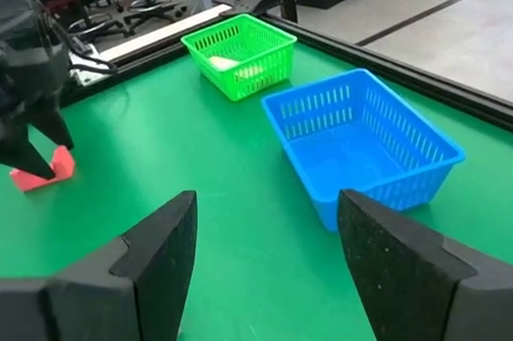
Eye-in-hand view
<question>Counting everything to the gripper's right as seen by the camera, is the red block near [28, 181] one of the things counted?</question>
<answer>no</answer>
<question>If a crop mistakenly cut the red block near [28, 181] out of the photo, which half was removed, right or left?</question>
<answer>left</answer>
